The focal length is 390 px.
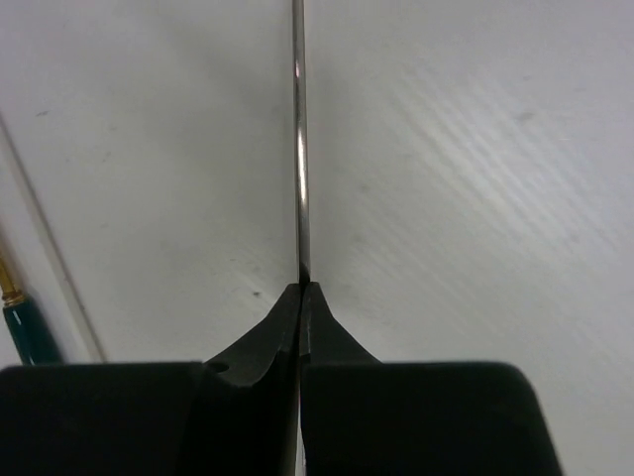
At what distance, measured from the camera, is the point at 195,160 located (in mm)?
150

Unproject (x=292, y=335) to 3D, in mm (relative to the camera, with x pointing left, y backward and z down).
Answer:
(6, -94, 23)

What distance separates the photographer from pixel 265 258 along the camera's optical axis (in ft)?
0.523

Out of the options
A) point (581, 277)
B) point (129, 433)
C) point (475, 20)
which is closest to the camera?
point (129, 433)

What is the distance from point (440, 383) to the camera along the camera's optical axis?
32mm

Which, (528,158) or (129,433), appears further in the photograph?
(528,158)

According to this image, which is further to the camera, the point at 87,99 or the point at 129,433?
the point at 87,99

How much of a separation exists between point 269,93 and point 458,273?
99mm

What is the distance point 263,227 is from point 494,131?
0.304ft

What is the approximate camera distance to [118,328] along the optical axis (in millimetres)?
176

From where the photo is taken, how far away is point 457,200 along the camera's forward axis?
0.478ft

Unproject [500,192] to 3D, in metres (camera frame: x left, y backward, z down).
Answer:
(-0.067, -0.143, -0.018)

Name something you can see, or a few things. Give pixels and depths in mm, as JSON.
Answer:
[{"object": "thin chopstick", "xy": [298, 149], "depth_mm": 145}]

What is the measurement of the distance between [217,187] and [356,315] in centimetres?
7.6

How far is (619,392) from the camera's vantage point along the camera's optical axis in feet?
0.532

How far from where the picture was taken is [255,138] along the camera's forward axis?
0.146m

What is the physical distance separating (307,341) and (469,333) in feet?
0.321

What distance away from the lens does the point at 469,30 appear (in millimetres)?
129
